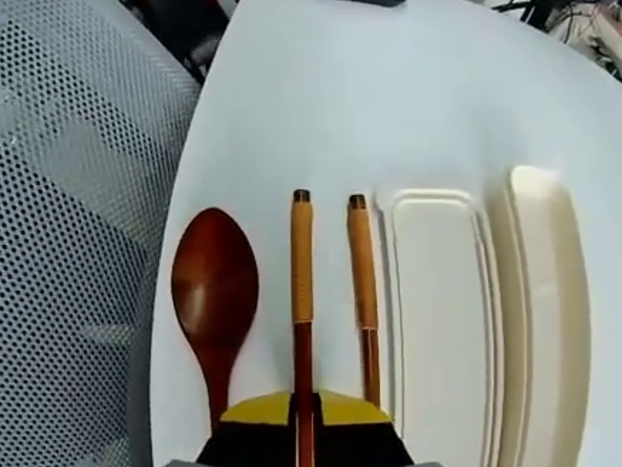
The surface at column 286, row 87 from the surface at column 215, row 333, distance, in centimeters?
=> 15 centimeters
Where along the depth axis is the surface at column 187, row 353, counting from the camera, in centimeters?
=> 12 centimeters
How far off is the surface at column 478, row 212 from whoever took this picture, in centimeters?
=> 15 centimeters
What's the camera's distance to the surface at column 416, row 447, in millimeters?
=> 107 millimeters
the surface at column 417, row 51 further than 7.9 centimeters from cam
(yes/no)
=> yes
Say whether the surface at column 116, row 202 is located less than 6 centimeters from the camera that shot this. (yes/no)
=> no
